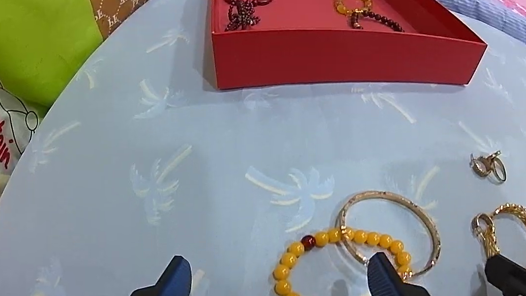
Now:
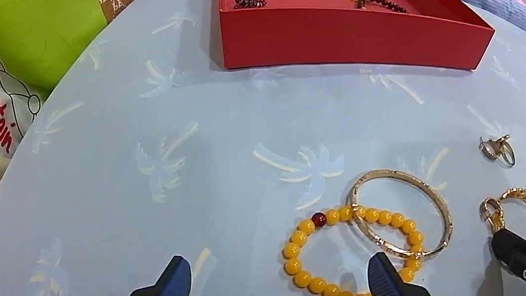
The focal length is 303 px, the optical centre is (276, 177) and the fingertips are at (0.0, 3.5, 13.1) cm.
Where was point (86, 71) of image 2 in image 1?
[82, 89]
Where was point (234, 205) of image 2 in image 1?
[226, 228]
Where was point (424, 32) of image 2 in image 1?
[417, 49]
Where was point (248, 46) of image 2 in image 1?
[241, 67]
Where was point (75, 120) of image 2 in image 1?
[71, 140]
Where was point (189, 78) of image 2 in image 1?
[183, 99]
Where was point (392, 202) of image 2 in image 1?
[380, 223]
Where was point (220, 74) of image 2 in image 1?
[213, 95]
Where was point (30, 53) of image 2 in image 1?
[27, 71]
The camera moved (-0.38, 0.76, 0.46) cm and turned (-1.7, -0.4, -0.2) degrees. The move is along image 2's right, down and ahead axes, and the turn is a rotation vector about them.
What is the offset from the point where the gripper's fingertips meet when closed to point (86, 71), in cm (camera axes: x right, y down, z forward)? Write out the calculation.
Match in image 1: (82, 89)
Lens distortion: too large to triangulate
Estimated depth ≈ 21.2 cm
Right of the camera ≈ -16.4 cm
Down from the camera ≈ -9.1 cm
Offset = (right, down, depth) − fingertips = (-16.4, -9.1, 21.2) − (0.0, 3.5, 13.1) = (-16.4, -12.6, 8.1) cm
Between the fingers? no
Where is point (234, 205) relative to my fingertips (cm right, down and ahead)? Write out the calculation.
Match in image 1: (226, 228)
Lens distortion: small
Without the rotation = (226, 228) rotated by (1.7, 0.4, 0.2) degrees = (228, 219)
Disparity in y = 219 − 205 = 14 px
Pixels from centre = 219 − 177 = 42 px
Depth = (focal length × move down − pixels from centre × move ahead) ÷ disparity = (303 × 0.76 − 42 × 0.46) ÷ 14 = (230.28 − 19.32) ÷ 14 = 210.96 ÷ 14 = 15.1 cm
Right of the camera = (x − centre x) × depth ÷ focal length = (234 − 276) × 15.1 ÷ 303 = -2.1 cm
Down from the camera = (y − centre y) × depth ÷ focal length = (205 − 177) × 15.1 ÷ 303 = 1.4 cm
Offset = (right, down, depth) − fingertips = (-2.1, 1.4, 15.1) − (0.0, 3.5, 13.1) = (-2.1, -2.1, 2.0) cm
Between the fingers? no
